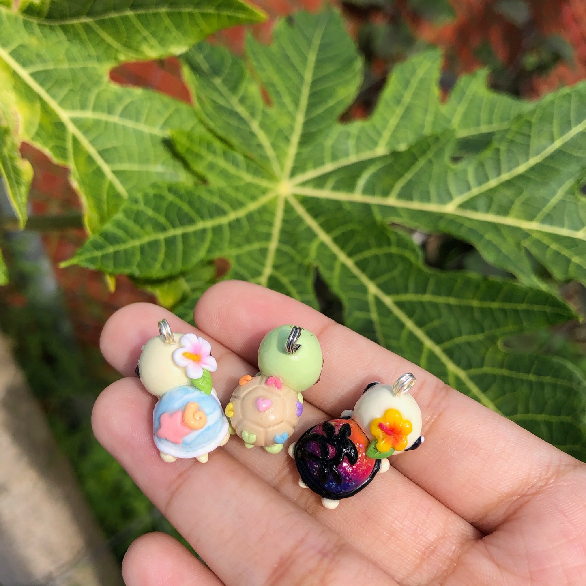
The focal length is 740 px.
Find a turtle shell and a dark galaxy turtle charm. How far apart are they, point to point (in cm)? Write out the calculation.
Turtle shell: at (335, 459), depth: about 12.9 cm
Dark galaxy turtle charm: at (358, 441), depth: about 13.2 cm
Offset in the image plane: about 0.5 cm
Depth offset = 13.2 - 12.9 = 0.3 cm
Straight-line distance = sqrt(offset in the image plane^2 + depth offset^2) = sqrt(0.5^2 + 0.3^2) = 0.6 cm
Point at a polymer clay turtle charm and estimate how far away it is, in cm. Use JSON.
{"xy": [182, 394], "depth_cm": 13.1}
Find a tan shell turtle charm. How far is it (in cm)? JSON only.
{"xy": [276, 388], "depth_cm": 13.3}
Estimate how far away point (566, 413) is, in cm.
13.4
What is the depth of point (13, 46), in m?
0.130
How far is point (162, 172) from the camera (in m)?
0.144
